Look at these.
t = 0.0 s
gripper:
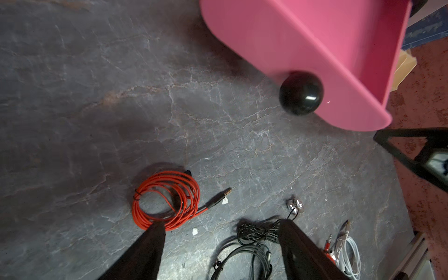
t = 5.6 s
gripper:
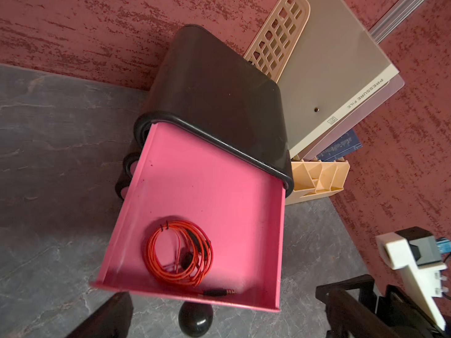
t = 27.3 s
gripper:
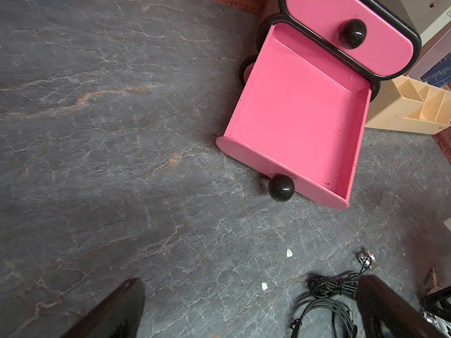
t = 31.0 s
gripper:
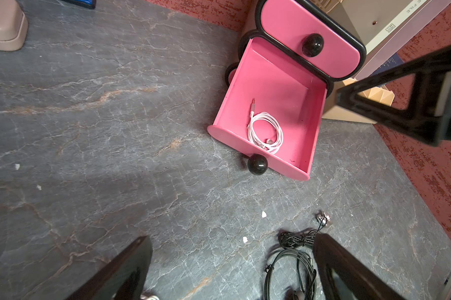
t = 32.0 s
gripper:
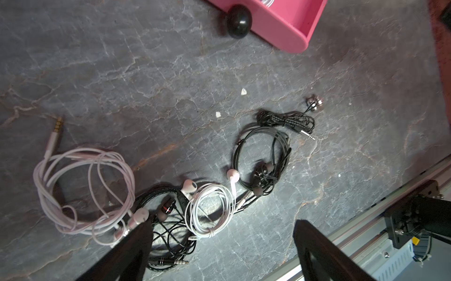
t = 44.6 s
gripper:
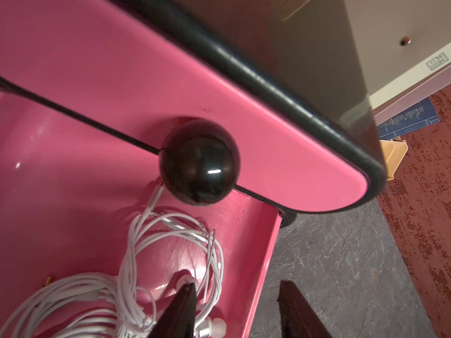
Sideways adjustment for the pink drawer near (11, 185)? 4.7in left
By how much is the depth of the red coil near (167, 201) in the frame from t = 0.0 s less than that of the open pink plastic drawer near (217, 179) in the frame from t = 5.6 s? 3.3in
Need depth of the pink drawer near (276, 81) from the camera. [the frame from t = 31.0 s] about 12.9in
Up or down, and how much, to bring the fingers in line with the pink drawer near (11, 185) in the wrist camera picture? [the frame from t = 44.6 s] 1.4in up
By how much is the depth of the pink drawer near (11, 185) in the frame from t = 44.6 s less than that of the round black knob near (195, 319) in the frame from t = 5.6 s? 2.6in
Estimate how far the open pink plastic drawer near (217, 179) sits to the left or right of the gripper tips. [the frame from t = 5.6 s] 0.6in left
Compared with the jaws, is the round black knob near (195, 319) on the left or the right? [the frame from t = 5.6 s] left
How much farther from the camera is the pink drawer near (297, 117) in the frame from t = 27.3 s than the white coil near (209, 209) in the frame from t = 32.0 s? 4.8in
